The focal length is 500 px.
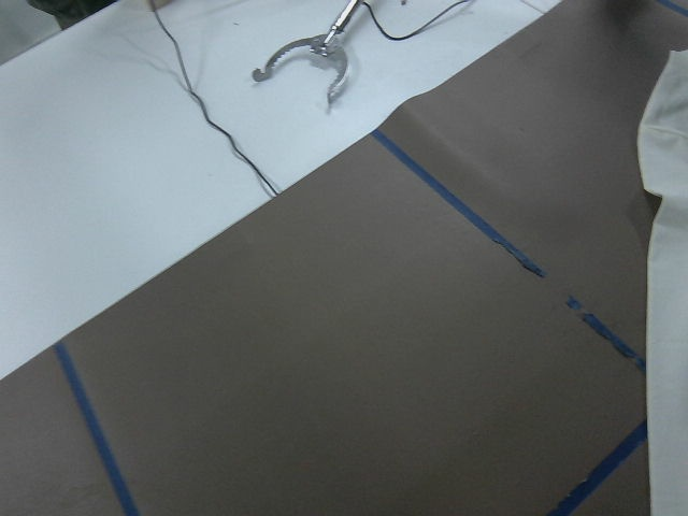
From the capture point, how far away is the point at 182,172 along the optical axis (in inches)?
28.69

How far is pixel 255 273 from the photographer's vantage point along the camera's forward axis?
51.3 centimetres

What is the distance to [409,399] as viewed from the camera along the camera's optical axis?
17.02 inches

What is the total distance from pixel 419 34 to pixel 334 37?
138mm

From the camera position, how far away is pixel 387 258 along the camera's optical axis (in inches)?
19.71

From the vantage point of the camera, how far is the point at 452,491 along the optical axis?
0.39 m

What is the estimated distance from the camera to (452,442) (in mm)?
411

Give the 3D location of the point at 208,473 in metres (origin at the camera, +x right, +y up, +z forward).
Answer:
(-0.116, -0.181, 0.425)

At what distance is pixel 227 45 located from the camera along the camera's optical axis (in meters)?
0.86

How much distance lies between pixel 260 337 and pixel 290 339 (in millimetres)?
30

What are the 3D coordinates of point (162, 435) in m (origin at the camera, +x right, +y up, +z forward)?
(-0.162, -0.156, 0.445)

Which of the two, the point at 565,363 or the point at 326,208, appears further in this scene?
the point at 326,208

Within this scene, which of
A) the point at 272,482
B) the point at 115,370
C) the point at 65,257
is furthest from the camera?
the point at 65,257

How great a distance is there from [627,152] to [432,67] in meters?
0.35

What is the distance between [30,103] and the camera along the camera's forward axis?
85.1 centimetres

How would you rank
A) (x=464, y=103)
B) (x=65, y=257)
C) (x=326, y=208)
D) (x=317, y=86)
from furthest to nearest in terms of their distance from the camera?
(x=317, y=86)
(x=65, y=257)
(x=464, y=103)
(x=326, y=208)

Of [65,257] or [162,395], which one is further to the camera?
[65,257]

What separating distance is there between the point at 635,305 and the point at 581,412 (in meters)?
0.11

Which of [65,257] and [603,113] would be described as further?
[65,257]

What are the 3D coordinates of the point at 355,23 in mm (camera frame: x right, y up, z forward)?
(18, 401, 842)

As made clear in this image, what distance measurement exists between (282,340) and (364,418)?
10.7cm

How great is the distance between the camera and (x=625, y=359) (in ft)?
1.39

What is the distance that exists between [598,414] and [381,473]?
183 mm
